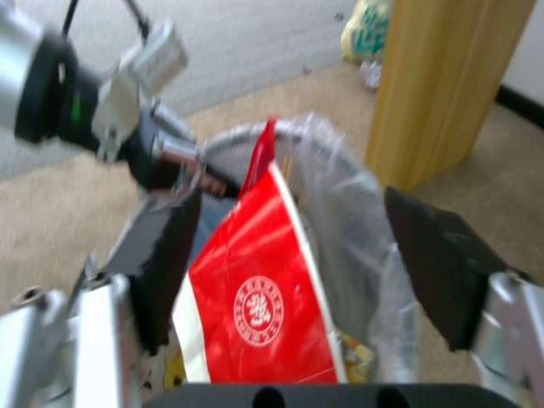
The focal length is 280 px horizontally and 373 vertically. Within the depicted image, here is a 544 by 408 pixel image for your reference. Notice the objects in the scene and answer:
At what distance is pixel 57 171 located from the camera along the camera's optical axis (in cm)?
89.2

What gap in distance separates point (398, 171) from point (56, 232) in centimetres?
91.6

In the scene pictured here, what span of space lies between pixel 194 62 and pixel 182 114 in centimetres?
36.5

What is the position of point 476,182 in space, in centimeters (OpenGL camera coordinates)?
(56.3, 4.5, -75.3)

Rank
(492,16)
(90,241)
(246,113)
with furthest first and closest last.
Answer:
(246,113), (90,241), (492,16)

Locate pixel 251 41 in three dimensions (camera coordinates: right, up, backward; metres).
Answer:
(-0.114, 0.647, -1.452)

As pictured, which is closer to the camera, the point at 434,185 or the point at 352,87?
the point at 434,185

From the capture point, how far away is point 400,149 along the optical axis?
0.628 meters

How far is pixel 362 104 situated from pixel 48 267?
104.7 centimetres

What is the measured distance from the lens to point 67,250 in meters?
0.717

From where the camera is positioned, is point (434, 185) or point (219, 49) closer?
point (434, 185)

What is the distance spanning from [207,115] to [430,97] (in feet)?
2.435

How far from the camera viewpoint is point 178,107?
1105 mm

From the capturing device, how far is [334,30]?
4.804ft

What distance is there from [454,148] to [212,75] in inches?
38.65

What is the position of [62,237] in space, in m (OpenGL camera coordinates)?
(-0.574, -0.069, -0.742)

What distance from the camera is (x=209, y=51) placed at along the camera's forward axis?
1.407 metres

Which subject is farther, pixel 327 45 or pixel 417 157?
pixel 327 45

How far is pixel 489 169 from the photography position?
2.556ft

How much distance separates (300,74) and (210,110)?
0.422 meters

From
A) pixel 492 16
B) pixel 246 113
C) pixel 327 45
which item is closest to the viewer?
pixel 492 16

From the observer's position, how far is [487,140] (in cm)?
85.6

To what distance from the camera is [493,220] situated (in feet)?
2.214
